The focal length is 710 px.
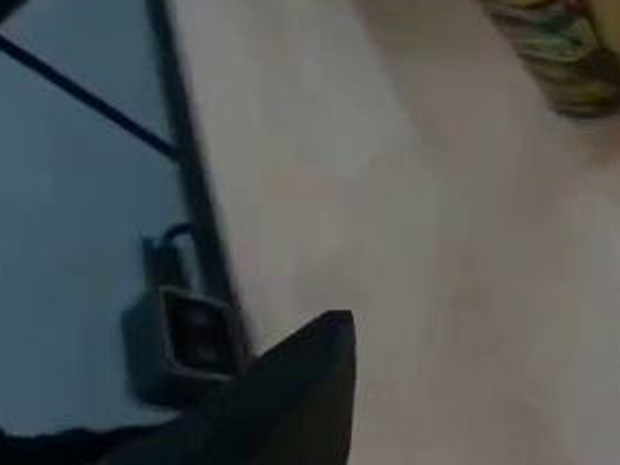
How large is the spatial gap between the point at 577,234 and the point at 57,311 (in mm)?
1693

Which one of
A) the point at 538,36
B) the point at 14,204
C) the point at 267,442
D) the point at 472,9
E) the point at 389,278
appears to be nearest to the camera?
the point at 267,442

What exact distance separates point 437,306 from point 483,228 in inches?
1.51

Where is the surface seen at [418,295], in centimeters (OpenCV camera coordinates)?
(4.7, 2.7, 30.3)

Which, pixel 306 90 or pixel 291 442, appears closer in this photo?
pixel 291 442

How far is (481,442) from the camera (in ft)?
0.86

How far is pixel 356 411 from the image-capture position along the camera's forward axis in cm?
30.2

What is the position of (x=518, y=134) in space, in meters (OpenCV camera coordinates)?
(0.091, -0.043, 0.298)

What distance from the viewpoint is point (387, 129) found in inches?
13.64

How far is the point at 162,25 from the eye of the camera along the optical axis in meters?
0.51

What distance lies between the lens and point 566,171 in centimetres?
27.8

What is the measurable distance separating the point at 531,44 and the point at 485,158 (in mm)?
72

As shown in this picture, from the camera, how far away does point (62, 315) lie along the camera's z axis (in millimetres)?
1783

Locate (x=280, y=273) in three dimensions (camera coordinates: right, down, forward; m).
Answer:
(-0.013, 0.020, 0.357)

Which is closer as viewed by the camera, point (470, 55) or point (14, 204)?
point (470, 55)

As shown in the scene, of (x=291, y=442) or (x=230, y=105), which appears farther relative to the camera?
(x=230, y=105)

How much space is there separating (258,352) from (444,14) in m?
0.19

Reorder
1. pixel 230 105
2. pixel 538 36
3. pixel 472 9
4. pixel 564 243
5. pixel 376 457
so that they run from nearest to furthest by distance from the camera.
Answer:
pixel 538 36, pixel 564 243, pixel 376 457, pixel 472 9, pixel 230 105

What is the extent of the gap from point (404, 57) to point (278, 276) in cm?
12.7

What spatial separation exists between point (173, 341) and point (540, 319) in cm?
15.3

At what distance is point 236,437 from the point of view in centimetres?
6.8

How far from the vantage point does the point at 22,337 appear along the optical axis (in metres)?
1.86

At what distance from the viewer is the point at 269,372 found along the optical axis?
0.272ft
